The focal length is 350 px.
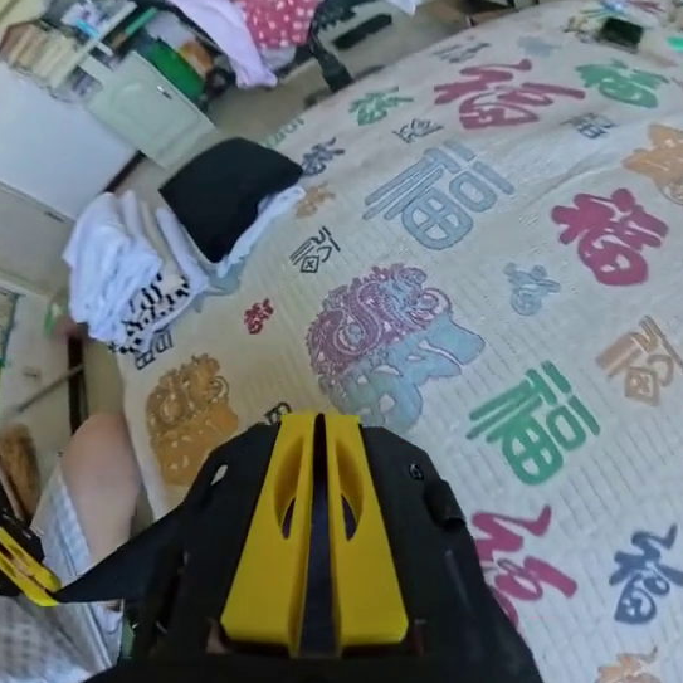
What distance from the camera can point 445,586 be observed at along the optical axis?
5.7cm

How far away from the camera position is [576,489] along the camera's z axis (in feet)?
0.586

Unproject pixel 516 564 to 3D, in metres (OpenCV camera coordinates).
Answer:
(0.113, 0.131, 0.175)

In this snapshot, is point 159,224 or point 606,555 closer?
point 606,555

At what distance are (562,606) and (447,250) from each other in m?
0.272

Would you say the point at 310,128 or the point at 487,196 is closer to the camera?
the point at 487,196

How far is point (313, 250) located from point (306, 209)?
6.6cm

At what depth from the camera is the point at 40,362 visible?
1.218m

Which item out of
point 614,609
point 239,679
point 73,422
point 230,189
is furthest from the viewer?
point 73,422

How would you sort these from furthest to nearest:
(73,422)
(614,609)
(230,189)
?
(73,422)
(230,189)
(614,609)

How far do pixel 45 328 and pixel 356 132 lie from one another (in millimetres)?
1716

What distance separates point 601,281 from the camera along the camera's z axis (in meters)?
0.222

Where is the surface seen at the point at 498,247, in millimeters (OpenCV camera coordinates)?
(124, -79, 269)

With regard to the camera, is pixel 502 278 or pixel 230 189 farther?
pixel 230 189

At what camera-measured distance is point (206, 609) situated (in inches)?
1.95

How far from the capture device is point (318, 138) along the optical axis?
1.434 feet

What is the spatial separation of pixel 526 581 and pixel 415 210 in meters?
0.308

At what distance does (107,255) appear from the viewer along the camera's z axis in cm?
41.2

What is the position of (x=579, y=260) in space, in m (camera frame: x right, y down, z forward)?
(0.177, -0.069, 0.235)

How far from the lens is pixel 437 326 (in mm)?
266

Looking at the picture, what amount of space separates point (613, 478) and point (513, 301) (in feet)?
0.456

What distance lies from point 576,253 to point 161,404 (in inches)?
16.91

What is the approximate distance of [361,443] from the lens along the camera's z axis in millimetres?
100
